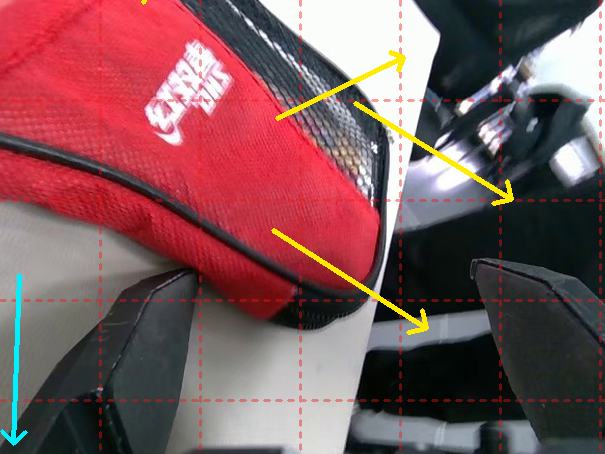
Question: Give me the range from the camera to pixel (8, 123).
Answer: 3 in

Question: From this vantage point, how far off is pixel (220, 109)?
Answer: 4 in

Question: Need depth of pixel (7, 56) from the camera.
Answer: 3 in

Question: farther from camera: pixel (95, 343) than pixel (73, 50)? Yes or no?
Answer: no

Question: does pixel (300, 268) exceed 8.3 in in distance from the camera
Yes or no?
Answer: no

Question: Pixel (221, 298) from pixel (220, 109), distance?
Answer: 2 in

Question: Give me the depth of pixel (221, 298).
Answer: 4 in

